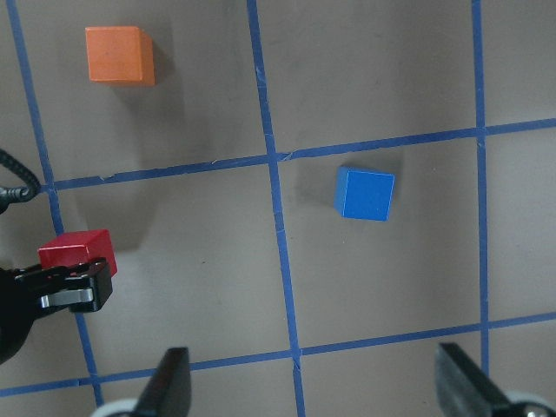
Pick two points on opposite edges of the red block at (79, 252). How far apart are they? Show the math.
Real size ≈ 6.9 cm
Opposite edges: (38, 252), (113, 252)
Size in the image = 113 − 38 = 75 px
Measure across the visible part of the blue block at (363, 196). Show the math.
Real size ≈ 5.0 cm
Opposite edges: (361, 218), (366, 170)
Size in the image = √((366 − 361)² + (218 − 170)²) = 48 px
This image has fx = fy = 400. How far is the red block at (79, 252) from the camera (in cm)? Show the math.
Distance from the camera = focal length × real size / size in the image = 400 × 6.9 / 75 = 36.8 cm
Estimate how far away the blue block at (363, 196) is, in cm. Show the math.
Distance from the camera = focal length × real size / size in the image = 400 × 5.0 / 48 = 41.7 cm
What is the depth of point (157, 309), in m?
0.48
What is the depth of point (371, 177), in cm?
41.0
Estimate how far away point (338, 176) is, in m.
0.45
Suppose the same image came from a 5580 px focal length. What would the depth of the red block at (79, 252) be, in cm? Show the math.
Distance from the camera = focal length × real size / size in the image = 5580 × 6.9 / 75 = 513.4 cm
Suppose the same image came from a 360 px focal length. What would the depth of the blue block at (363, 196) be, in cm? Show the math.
Distance from the camera = focal length × real size / size in the image = 360 × 5.0 / 48 = 37.5 cm
